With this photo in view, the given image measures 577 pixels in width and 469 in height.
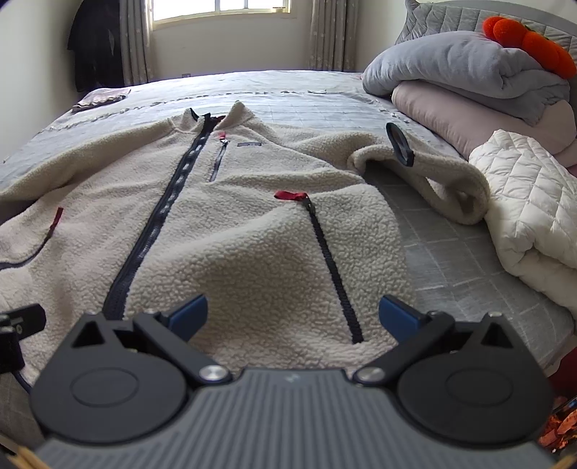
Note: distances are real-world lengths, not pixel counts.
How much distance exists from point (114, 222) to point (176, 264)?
0.165 m

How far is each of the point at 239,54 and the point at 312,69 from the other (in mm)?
705

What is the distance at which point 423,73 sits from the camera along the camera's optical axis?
606 mm

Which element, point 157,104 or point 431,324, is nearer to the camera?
point 431,324

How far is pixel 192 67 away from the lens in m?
2.076

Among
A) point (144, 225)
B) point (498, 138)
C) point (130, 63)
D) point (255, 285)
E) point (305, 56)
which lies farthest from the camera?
point (305, 56)

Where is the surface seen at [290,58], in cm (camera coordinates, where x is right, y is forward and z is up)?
(-1.2, 219.7, 167.6)

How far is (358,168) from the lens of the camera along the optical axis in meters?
0.412

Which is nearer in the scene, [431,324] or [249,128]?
[431,324]

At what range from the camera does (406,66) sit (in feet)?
2.171

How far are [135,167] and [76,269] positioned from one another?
265mm

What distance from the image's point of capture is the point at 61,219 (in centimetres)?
30.1

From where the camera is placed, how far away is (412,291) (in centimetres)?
20.3

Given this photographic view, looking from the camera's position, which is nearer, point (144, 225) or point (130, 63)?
point (144, 225)

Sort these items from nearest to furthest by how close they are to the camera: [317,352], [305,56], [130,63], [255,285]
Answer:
[317,352] → [255,285] → [130,63] → [305,56]

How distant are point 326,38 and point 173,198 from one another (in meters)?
2.448

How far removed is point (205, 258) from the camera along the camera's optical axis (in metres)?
0.219

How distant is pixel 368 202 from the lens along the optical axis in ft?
0.922

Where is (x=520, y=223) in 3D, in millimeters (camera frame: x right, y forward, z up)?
(281, 239, 10)

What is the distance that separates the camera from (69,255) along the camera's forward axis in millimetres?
235

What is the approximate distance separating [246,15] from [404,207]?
255.7 cm

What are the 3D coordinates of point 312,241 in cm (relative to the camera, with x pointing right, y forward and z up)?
(2.0, 26.4, -0.9)

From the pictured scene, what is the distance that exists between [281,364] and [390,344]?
0.087 meters
